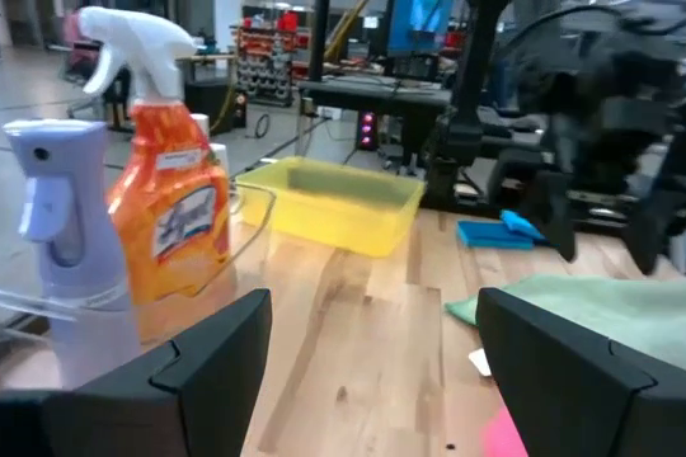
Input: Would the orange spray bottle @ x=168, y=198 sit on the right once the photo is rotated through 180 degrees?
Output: yes
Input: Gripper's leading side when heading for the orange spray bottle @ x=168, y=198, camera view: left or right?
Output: left
